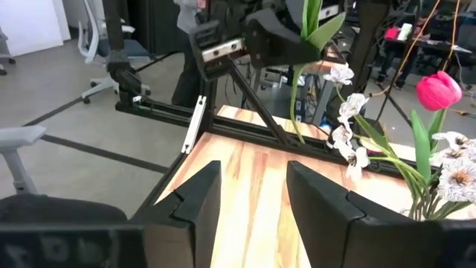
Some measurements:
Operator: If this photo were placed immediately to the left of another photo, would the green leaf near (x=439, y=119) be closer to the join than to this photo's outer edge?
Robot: Yes
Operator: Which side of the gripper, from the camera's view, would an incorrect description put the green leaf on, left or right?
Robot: Left
